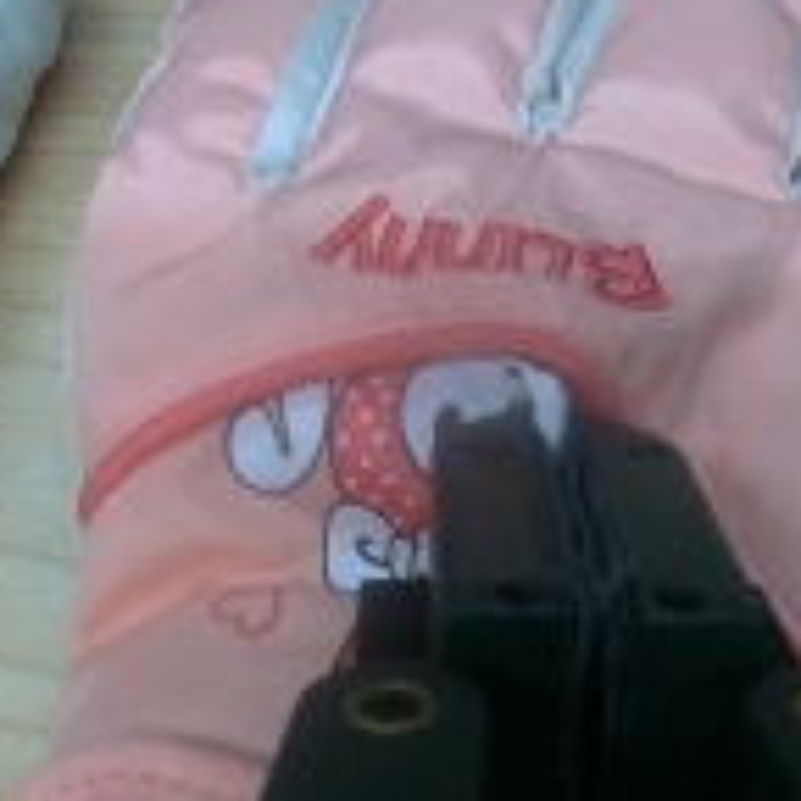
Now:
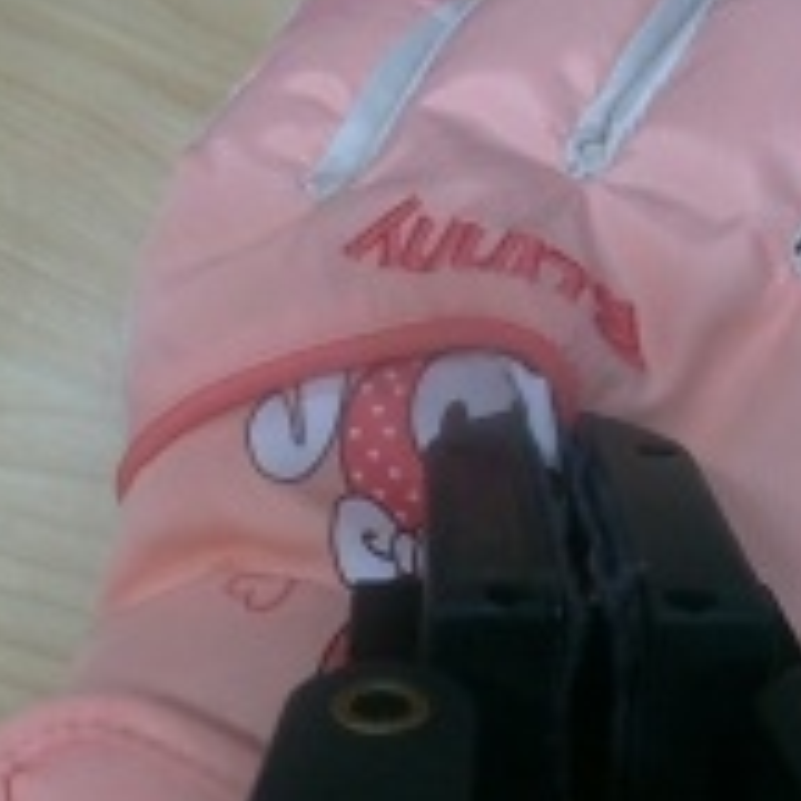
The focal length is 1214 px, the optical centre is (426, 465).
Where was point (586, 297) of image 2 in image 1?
moved
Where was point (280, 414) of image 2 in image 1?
moved
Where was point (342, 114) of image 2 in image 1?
moved
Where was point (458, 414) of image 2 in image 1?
moved
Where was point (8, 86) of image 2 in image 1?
out of view
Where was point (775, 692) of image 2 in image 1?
on the gripper
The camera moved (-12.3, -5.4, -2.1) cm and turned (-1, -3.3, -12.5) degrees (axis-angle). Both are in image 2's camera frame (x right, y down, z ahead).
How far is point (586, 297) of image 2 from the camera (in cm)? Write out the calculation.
Same point in image 1: it moved, so can't triangulate
Depth ≈ 14.0 cm
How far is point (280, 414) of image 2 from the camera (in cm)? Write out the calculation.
Same point in image 1: it moved, so can't triangulate
Depth ≈ 13.8 cm
